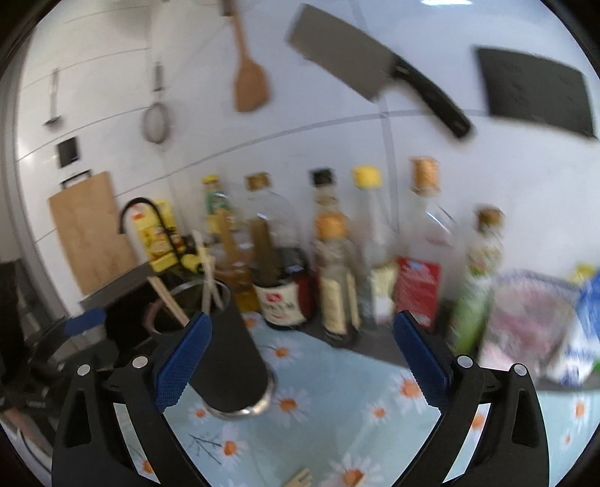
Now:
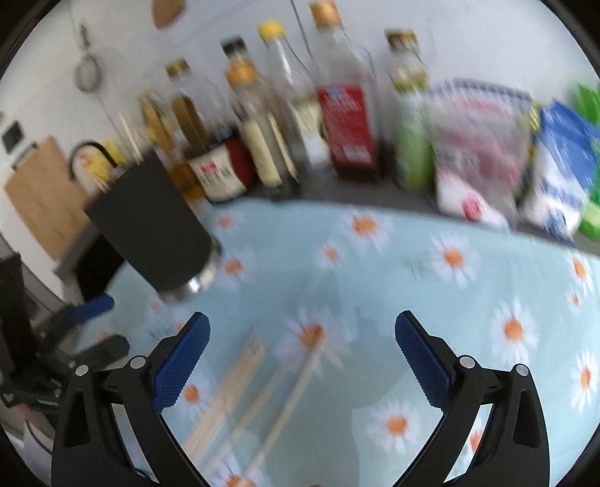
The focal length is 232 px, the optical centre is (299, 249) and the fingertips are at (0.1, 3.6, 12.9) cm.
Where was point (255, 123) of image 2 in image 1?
[334, 279]
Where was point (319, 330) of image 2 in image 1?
[360, 476]
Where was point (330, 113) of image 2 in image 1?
[404, 280]
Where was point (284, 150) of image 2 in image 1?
[353, 305]
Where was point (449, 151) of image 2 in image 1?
[499, 333]
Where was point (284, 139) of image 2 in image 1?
[356, 295]
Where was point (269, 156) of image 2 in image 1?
[340, 311]
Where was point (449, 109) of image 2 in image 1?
[510, 296]
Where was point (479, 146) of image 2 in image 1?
[524, 330]
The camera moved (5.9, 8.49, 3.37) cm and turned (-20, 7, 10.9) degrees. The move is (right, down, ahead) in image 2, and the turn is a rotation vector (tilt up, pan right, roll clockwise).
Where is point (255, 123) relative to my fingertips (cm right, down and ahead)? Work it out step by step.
Same point in image 1: (334, 279)
Lens distortion: too large to triangulate
Estimated depth ≈ 24.4 cm
Right of the camera ≈ -5.2 cm
Down from the camera ≈ -15.1 cm
From the fingertips = (right, down, depth) - fingertips = (-5.2, -15.1, 24.4) - (0.1, 3.6, 12.9) = (-5.3, -18.7, 11.5) cm
If I closed now, would that point be between the fingertips? no
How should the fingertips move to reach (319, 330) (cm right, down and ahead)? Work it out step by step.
Same point in image 1: (360, 476)
Lens distortion: too large to triangulate
Estimated depth ≈ 18.9 cm
Right of the camera ≈ 1.7 cm
Down from the camera ≈ 7.0 cm
From the fingertips = (right, down, depth) - fingertips = (1.7, 7.0, 18.9) - (0.1, 3.6, 12.9) = (1.6, 3.4, 6.0) cm
If I closed now, would that point be between the fingertips? no
